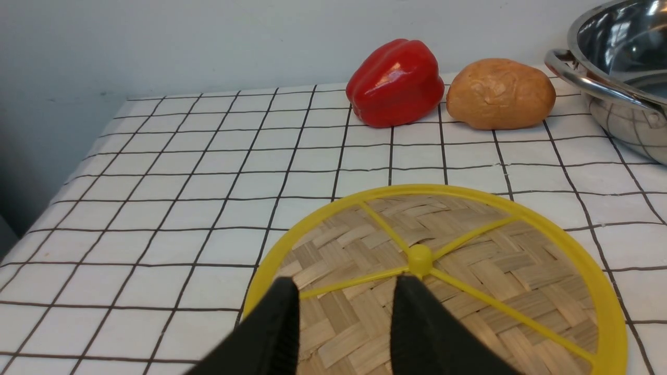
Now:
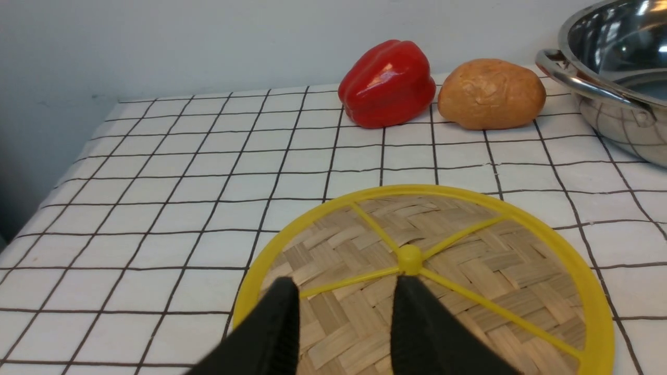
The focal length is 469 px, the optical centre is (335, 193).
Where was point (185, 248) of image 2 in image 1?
[195, 245]
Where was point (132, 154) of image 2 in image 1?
[141, 152]
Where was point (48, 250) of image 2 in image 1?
[60, 246]
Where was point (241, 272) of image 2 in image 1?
[250, 269]
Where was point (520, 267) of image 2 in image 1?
[531, 268]
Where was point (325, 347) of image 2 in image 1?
[335, 346]
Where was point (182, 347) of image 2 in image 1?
[191, 344]
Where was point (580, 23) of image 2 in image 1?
[590, 23]
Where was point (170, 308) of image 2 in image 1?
[180, 305]
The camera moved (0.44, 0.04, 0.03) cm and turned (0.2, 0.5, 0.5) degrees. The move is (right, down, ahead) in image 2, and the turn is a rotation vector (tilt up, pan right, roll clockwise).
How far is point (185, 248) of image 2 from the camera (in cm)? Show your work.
Same point in image 1: (195, 245)
Lens distortion: small
Without the rotation = (195, 245) rotated by (-0.2, -0.5, -0.5) degrees = (191, 248)
Parallax in x = 191 - 185 = 6 px, too small to triangulate
Depth by eye ≈ 35.9 cm
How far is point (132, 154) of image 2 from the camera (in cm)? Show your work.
Same point in image 1: (141, 152)
Lens distortion: small
Without the rotation = (141, 152) rotated by (-0.2, -0.5, -0.5) degrees = (136, 155)
Parallax in x = 136 - 132 = 4 px, too small to triangulate
Depth by eye ≈ 47.8 cm
